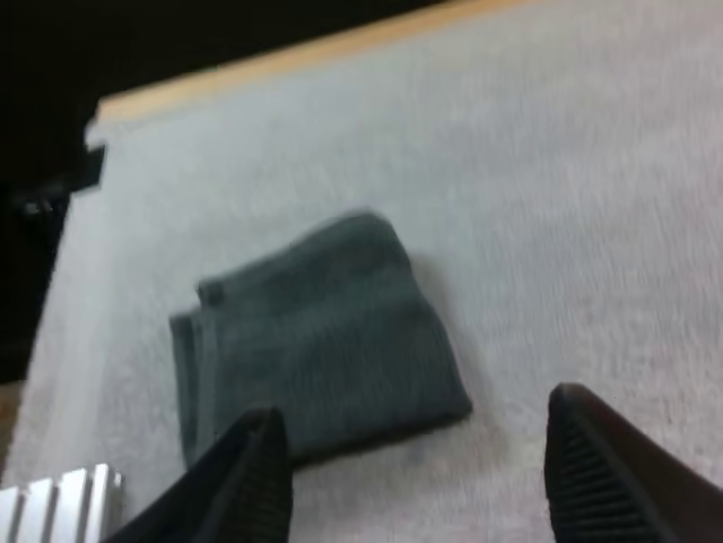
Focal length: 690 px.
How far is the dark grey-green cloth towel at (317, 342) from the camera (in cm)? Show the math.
True span ≈ 14.6 cm
Edges: (179, 384), (431, 309)
Span in the image = sqrt((431 - 179)^2 + (384 - 309)^2) = 263 px
Depth = focal length * true span / span in the image = 690 * 14.6 / 263 = 38.3 cm
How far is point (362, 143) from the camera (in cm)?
53.6
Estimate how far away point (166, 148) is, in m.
0.598
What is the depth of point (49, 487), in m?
0.350
